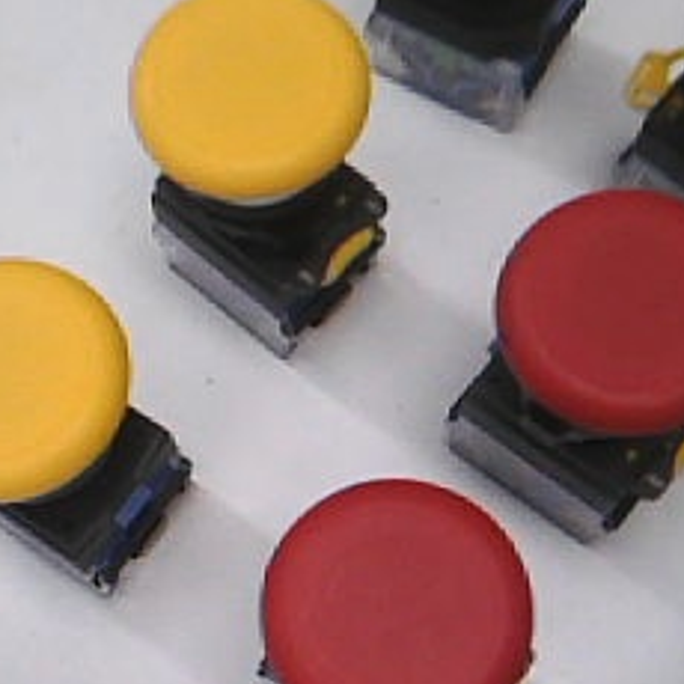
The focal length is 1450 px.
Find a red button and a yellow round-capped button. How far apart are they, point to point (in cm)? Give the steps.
Red button: at (397, 599), depth ≈ 20.2 cm
Yellow round-capped button: at (7, 361), depth ≈ 21.4 cm
Difference across the image ≈ 6.6 cm
Depth difference = 21.4 - 20.2 = 1.2 cm
Total distance = √(difference across the image² + depth difference²) = √(6.6² + 1.2²) = 6.7 cm
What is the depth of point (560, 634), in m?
0.273
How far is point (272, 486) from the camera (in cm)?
28.5
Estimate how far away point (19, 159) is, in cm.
30.8
